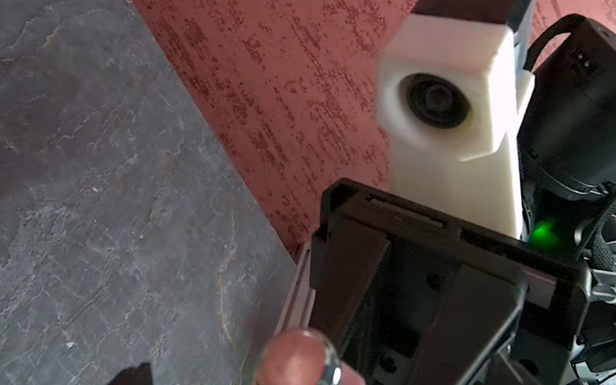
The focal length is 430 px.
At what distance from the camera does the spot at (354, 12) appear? 0.651 meters
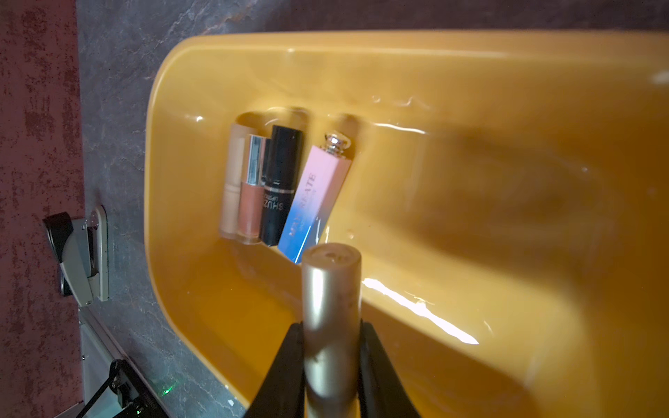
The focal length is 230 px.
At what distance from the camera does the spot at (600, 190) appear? 0.092 meters
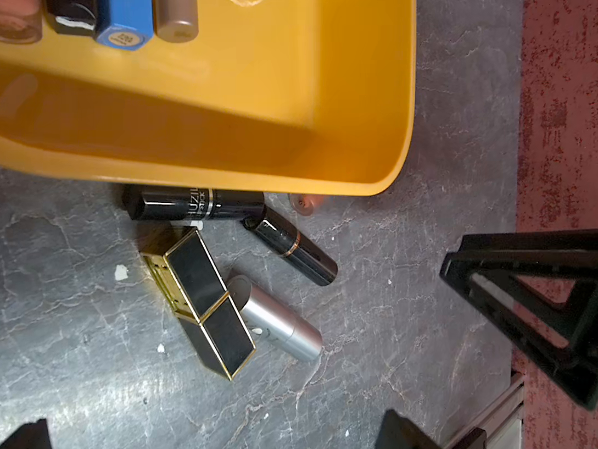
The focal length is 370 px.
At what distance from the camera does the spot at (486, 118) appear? 0.551 meters
